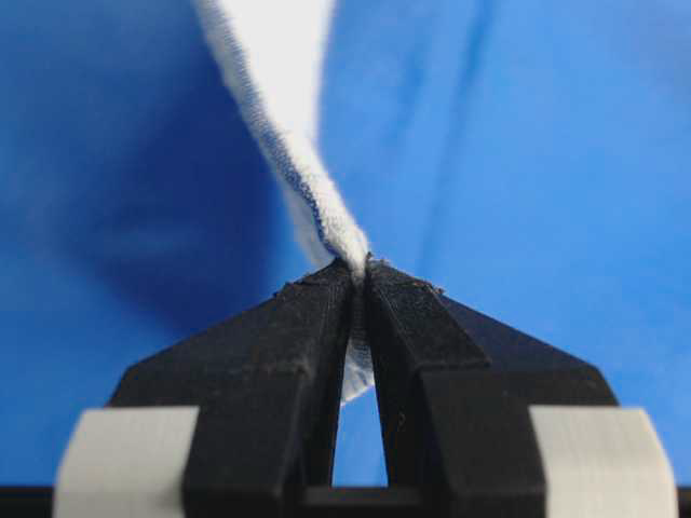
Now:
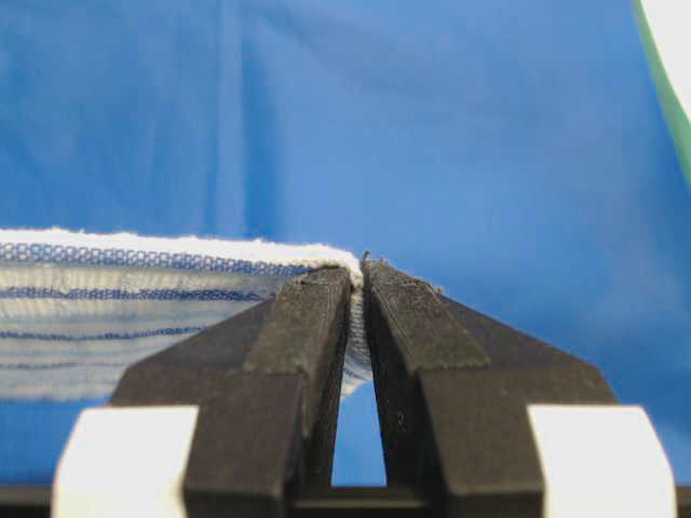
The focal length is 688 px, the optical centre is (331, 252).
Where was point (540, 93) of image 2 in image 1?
out of view
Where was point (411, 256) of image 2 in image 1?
out of view
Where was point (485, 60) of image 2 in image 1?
out of view
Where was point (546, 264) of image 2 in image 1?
out of view
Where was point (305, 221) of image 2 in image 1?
out of view
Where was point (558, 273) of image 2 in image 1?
out of view
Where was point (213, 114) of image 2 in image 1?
out of view
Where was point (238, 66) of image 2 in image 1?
out of view
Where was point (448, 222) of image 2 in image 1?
out of view
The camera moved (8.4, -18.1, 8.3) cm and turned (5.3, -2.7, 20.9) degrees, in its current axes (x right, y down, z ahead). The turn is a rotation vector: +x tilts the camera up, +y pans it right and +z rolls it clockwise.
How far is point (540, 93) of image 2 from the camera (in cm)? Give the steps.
Same point in image 1: out of view, so can't triangulate
Estimated depth ≈ 40.0 cm
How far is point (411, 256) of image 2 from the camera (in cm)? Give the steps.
Same point in image 1: out of view, so can't triangulate
Estimated depth ≈ 34.4 cm
